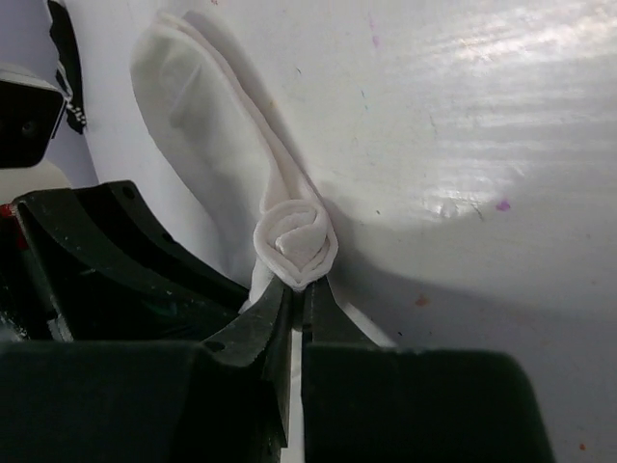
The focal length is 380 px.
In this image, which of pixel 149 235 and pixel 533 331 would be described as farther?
pixel 149 235

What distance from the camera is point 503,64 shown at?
7.8 centimetres

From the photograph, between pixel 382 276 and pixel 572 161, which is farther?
pixel 382 276

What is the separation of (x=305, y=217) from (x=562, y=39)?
0.297ft

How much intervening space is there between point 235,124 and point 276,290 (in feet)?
0.278

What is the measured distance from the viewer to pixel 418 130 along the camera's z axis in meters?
0.099

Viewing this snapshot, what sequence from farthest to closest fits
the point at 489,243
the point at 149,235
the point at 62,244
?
the point at 149,235 → the point at 62,244 → the point at 489,243

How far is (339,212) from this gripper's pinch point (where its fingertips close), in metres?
0.031

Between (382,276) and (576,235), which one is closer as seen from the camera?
(576,235)

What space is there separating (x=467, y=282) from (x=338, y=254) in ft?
0.174

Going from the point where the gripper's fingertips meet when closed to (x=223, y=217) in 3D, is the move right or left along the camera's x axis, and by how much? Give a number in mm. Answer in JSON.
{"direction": "left", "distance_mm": 47}

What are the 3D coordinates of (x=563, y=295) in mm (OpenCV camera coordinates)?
(54, 14, 82)

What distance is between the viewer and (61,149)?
0.570 metres

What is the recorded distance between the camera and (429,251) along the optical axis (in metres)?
0.108

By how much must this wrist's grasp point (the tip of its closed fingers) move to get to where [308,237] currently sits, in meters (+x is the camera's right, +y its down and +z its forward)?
(0.003, -0.016, -0.015)

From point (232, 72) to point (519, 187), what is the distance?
12.2 cm

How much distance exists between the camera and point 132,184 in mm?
210

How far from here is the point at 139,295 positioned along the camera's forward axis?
0.165 meters

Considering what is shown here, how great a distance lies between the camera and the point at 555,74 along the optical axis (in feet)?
0.233

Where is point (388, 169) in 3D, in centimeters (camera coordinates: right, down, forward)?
(2.1, -1.8, 11.2)

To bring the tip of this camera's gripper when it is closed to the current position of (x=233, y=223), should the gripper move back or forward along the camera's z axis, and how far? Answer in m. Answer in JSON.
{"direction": "forward", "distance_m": 0.056}

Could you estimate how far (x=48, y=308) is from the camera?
0.161 meters

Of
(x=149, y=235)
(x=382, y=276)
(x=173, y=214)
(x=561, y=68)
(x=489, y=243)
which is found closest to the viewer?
(x=561, y=68)

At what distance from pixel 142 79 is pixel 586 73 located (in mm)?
192

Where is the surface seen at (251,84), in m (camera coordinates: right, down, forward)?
(-0.027, -0.060, 0.156)

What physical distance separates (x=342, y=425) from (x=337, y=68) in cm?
10.8

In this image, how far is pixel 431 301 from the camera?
4.46 inches
